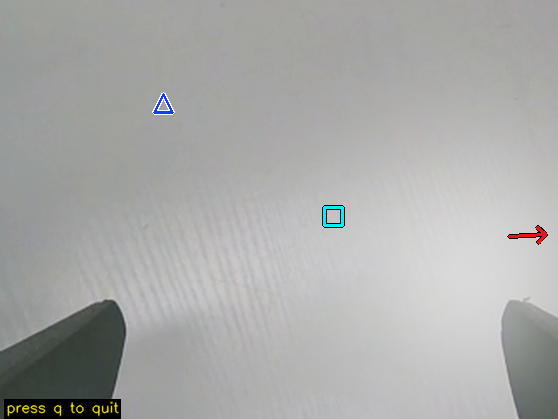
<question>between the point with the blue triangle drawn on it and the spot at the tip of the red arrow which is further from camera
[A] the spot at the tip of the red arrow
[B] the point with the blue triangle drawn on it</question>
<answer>[A]</answer>
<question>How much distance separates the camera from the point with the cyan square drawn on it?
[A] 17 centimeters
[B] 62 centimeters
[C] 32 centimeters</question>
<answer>[C]</answer>
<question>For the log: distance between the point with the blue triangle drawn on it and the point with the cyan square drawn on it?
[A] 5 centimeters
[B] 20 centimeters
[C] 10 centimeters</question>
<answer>[C]</answer>
